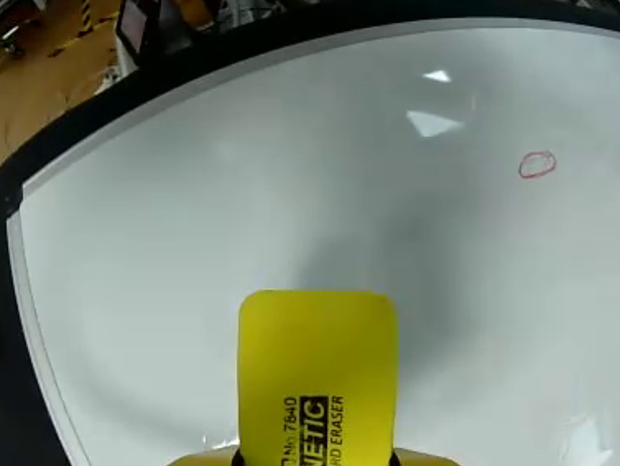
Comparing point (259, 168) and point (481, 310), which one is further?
point (259, 168)

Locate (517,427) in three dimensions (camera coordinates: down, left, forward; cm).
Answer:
(11.2, -12.9, 16.0)

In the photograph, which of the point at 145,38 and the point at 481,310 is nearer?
the point at 481,310

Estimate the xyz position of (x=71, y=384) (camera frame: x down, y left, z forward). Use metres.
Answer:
(0.087, 0.154, 0.167)

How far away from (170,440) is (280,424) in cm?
12.3

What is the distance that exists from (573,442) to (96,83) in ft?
5.56

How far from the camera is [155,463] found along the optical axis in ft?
0.51

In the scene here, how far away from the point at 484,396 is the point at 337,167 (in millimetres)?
161

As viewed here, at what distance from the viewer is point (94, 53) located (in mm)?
1246

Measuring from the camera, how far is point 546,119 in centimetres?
22.7

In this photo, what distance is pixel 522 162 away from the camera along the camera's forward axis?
0.21m

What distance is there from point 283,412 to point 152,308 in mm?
130

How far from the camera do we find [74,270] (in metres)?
0.19

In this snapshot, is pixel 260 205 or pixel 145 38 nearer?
pixel 260 205

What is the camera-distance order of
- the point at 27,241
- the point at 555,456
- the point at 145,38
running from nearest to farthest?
the point at 555,456 < the point at 27,241 < the point at 145,38

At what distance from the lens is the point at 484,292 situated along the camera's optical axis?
18.5 centimetres

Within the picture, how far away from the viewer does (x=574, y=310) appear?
0.18 meters

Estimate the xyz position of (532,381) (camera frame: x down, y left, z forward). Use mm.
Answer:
(85, -139, 168)

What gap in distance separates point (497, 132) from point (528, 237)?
80 millimetres

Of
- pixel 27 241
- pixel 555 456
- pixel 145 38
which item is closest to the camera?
pixel 555 456

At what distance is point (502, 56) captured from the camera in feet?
0.81

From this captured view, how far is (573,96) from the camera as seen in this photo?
0.24 metres

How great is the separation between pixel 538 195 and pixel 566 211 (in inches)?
1.10
